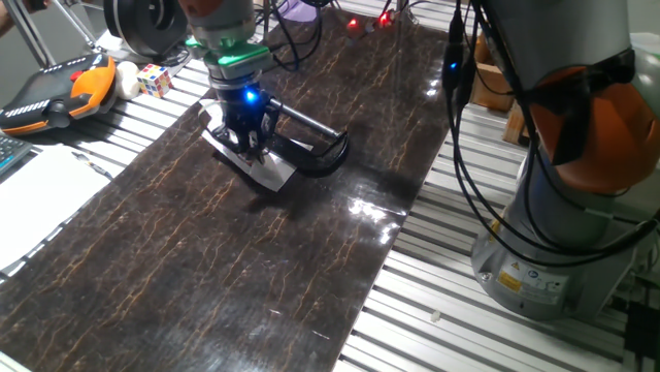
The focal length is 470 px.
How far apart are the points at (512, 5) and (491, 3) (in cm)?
3.2
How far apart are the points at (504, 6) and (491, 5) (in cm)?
2.5
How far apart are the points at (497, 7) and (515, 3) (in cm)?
2.5
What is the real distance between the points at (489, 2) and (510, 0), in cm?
3.8
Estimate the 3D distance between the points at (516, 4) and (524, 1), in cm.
1.0
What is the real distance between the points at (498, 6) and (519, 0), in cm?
2.9
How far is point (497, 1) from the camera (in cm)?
48.1
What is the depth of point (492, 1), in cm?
48.9
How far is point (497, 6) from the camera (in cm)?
48.7
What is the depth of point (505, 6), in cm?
47.6
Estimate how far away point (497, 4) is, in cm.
48.5
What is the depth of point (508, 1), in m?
0.47
